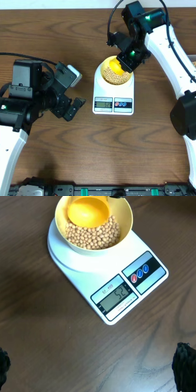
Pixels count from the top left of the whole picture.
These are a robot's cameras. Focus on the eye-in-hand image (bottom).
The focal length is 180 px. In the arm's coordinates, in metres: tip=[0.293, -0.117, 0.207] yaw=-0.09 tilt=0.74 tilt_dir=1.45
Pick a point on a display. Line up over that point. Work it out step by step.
Display: at (117, 294)
Spot straight below the gripper: (87, 349)
Offset right in the picture ≈ 0.050 m
Offset up in the picture ≈ 0.092 m
Picture right, in the arm's axes = (cos(yaw), sin(yaw)) = (cos(-0.09), sin(-0.09)) = (0.996, -0.090)
Picture up, in the arm's axes = (-sin(yaw), cos(yaw)) = (0.090, 0.996)
Move = offset right × picture right + offset up × picture up = 0.050 × (0.996, -0.090) + 0.092 × (0.090, 0.996) = (0.058, 0.087) m
Goal = tip + move = (0.293, -0.117) + (0.058, 0.087) = (0.351, -0.030) m
Distance to move = √(0.058² + 0.087²) = 0.105 m
Already lined up (within 0.02 m)? 0.105 ≥ 0.02, so no
